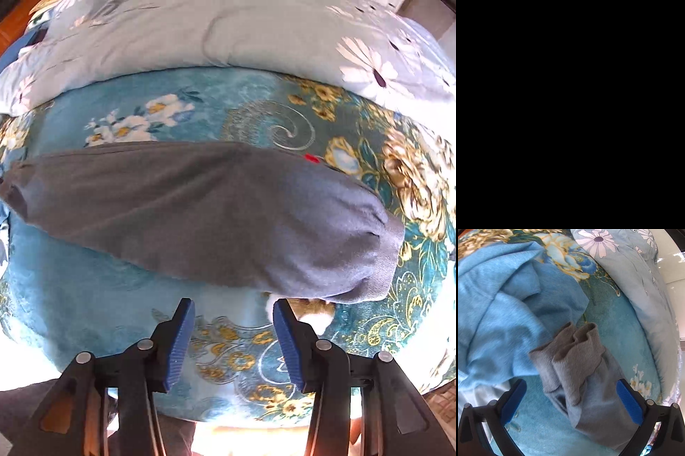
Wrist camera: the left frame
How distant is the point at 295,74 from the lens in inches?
12.88

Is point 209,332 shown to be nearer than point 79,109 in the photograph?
Yes

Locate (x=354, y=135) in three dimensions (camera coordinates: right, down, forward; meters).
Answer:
(0.225, -0.170, 0.314)

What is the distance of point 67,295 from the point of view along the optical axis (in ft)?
0.97

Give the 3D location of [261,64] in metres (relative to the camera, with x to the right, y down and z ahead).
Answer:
(0.063, -0.320, 0.327)

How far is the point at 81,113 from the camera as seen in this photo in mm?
361

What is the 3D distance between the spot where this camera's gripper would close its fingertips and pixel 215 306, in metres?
0.17

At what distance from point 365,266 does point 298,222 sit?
10.5 centimetres

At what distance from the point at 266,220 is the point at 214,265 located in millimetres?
87

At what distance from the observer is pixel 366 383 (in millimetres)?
56

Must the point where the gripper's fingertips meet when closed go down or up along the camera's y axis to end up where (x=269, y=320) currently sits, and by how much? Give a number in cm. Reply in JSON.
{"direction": "down", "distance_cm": 8.4}

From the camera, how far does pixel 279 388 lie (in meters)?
0.26

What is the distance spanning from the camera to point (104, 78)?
359mm

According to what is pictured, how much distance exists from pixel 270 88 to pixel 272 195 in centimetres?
23.6

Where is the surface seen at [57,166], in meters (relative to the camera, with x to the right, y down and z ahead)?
(-0.347, -0.132, 0.326)

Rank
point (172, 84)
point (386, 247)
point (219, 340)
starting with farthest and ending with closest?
point (172, 84), point (219, 340), point (386, 247)

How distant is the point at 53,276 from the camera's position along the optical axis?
30.4cm

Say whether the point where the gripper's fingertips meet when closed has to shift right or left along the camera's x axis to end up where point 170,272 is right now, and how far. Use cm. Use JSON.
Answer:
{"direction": "left", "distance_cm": 8.2}

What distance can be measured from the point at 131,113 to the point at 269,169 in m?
0.30

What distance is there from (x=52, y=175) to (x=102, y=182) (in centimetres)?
16.3

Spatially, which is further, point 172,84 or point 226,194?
point 172,84

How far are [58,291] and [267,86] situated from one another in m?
0.55

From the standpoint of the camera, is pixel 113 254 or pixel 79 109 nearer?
pixel 113 254

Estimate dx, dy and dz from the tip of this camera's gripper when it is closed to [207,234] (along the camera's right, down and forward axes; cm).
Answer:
(-2.8, -3.6, 14.5)

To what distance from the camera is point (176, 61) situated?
34.3 cm

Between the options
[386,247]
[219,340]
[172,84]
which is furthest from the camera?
[172,84]

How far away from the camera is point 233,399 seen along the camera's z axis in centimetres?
25.7
